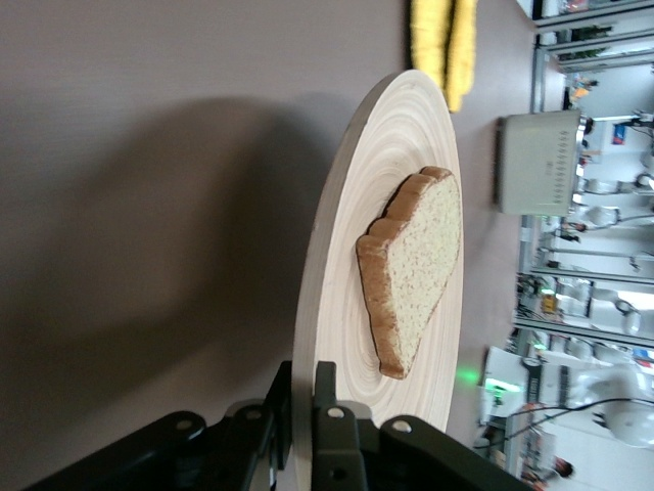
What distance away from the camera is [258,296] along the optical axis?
0.855ft

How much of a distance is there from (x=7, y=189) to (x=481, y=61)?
828 mm

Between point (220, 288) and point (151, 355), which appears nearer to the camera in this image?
point (151, 355)

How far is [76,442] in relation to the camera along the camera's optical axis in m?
0.167

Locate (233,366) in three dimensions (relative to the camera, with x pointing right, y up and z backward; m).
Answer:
(-0.060, -0.073, -0.246)

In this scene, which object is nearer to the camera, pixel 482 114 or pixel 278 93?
pixel 278 93

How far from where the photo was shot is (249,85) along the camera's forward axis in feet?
0.783

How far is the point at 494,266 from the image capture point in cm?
111.0

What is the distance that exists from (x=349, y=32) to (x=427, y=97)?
12.3 centimetres

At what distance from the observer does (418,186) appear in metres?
0.264

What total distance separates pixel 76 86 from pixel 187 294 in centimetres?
10.7

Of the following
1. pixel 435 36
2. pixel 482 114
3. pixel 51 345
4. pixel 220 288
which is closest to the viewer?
pixel 51 345

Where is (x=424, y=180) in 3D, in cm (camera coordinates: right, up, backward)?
(6.4, 4.7, -26.9)

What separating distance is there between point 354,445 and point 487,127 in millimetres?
908

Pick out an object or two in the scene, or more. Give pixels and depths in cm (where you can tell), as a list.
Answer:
- plate [341, 257]
- bread [414, 266]: 26.0 cm

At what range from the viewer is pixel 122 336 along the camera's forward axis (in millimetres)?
181

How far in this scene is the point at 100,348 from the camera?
0.173 meters

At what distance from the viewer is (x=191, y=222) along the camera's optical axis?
0.210m
